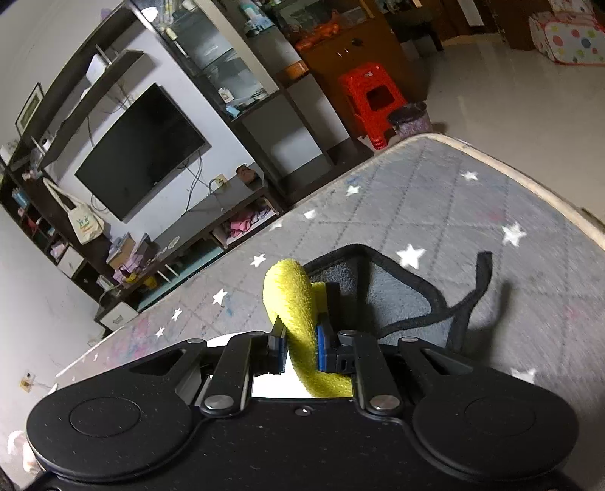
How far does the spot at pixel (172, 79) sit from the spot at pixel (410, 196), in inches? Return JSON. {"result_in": 75.6}
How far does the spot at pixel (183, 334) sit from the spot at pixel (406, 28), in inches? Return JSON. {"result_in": 157.0}
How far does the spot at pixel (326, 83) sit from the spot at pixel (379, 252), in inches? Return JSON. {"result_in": 71.2}
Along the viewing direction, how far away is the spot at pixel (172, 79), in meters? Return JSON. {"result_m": 1.494}
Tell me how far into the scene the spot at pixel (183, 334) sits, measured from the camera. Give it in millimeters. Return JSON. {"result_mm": 308}
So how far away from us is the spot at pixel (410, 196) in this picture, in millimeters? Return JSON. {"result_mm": 255}
